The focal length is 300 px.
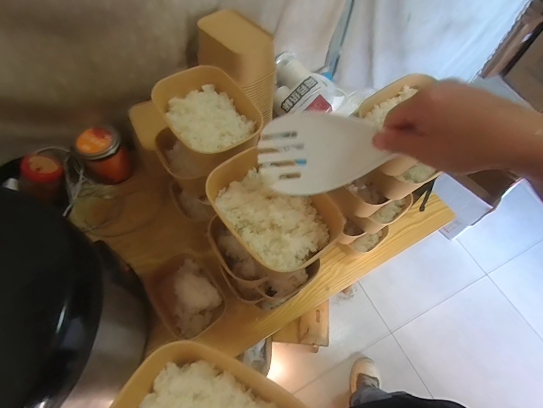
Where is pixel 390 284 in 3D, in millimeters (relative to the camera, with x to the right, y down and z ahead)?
(579, 392, 1469)

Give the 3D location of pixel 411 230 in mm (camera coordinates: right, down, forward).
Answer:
(370, 72, 798)

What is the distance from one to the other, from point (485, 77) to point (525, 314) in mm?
1612

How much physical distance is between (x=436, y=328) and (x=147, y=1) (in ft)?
5.337

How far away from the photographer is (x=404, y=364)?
1279 mm

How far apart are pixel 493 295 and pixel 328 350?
33.34 inches

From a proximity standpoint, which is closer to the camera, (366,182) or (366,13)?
(366,182)

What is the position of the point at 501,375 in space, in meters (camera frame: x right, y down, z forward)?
(1.007, 0.755, 1.310)

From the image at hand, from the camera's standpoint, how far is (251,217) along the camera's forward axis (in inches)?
15.05

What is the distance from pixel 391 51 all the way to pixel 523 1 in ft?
1.978

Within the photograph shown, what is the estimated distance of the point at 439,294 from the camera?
1.466m

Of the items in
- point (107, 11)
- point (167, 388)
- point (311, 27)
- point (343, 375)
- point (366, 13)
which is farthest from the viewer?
point (343, 375)

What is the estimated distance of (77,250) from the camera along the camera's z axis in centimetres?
39.2

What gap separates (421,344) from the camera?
1.383 metres

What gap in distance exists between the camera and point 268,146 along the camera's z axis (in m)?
0.353

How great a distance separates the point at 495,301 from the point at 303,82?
4.544 feet

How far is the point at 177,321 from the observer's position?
63.4 cm

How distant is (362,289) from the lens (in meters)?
1.425

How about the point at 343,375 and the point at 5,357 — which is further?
the point at 343,375

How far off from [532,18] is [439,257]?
1.406 m

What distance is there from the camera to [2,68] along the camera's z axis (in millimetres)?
537

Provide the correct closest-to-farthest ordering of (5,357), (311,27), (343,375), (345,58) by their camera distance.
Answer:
(5,357) < (311,27) < (345,58) < (343,375)
